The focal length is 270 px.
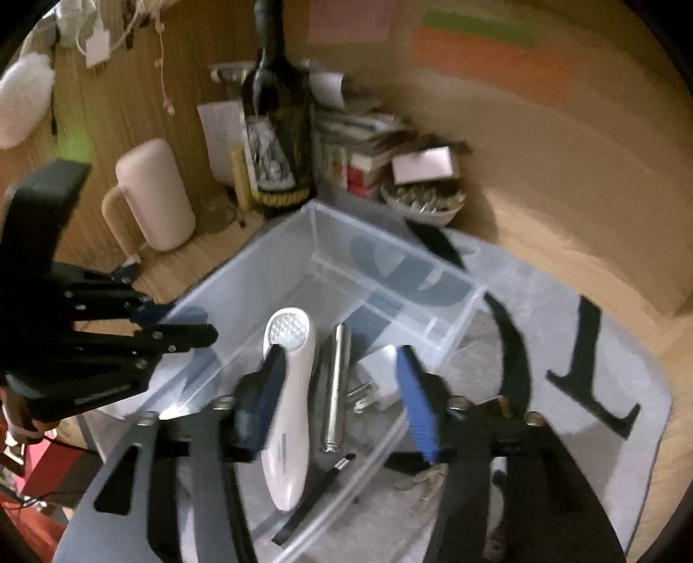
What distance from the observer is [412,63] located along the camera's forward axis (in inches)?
9.85

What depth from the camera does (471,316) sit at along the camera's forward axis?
159 mm

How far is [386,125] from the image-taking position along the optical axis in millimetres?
251

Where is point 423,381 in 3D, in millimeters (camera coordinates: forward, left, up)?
(90, -30, -34)

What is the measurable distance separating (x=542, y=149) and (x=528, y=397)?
10.98 inches

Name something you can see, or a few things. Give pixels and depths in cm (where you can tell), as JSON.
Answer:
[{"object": "dark elephant-label bottle", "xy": [277, 129], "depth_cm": 22.8}, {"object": "white plug adapter", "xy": [381, 372], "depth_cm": 17.4}, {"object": "metal tube", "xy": [335, 381], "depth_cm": 18.8}, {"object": "clear plastic organizer box", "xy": [243, 277]}, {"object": "thin black brush", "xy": [315, 497], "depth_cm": 14.3}]

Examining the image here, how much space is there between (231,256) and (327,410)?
9.02 inches

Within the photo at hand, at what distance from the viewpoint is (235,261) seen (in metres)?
0.187

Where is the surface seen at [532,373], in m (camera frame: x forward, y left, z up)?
(0.194, -0.181, -0.080)

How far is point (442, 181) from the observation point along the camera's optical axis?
306 mm

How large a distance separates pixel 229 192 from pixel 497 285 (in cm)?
43.7

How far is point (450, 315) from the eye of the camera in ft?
0.671

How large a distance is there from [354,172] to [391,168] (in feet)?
0.169

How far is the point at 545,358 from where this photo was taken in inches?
7.93

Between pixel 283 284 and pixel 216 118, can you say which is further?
pixel 216 118

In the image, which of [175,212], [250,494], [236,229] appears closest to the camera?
[250,494]

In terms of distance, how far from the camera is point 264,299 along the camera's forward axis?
23.4cm

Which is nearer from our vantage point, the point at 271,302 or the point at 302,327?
the point at 302,327
